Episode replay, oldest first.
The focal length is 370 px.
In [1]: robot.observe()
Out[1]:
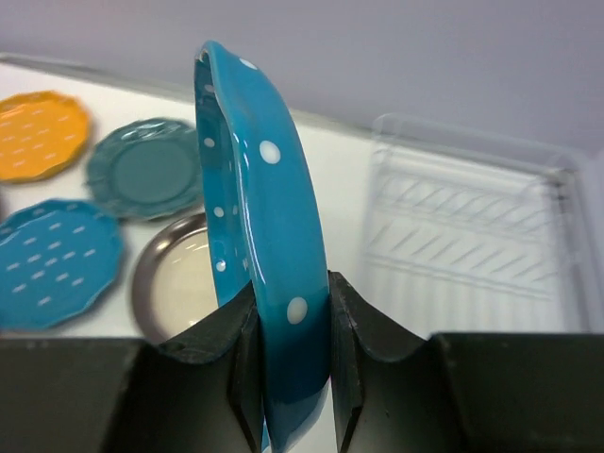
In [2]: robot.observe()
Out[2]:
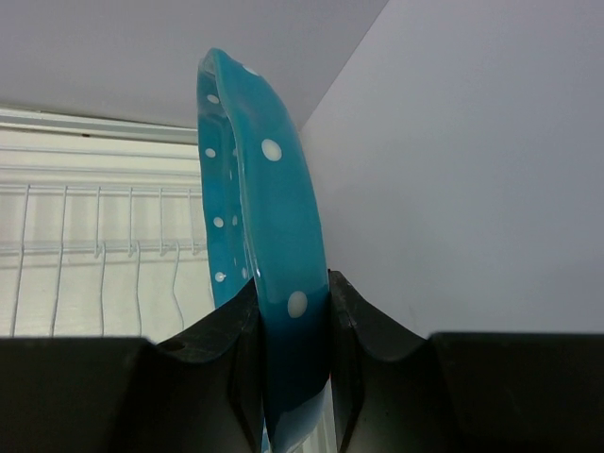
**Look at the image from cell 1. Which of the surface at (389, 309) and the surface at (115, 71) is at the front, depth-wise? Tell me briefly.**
Closer: the surface at (389, 309)

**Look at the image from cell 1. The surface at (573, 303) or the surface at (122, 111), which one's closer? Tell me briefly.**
The surface at (573, 303) is the nearer one.

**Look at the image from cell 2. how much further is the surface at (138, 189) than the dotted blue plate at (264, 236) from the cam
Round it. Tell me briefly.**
Around 30 centimeters, I think.

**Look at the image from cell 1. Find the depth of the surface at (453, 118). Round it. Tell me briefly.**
It's about 63 centimeters away.

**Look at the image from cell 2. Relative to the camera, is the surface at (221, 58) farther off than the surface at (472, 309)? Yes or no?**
No

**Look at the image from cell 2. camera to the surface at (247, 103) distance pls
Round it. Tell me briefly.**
12 centimeters.

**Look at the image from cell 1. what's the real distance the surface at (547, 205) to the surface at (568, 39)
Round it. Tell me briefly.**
About 26 centimeters apart.

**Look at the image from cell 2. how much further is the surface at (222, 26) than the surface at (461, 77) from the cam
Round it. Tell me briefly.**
Roughly 8 centimeters farther from the camera.

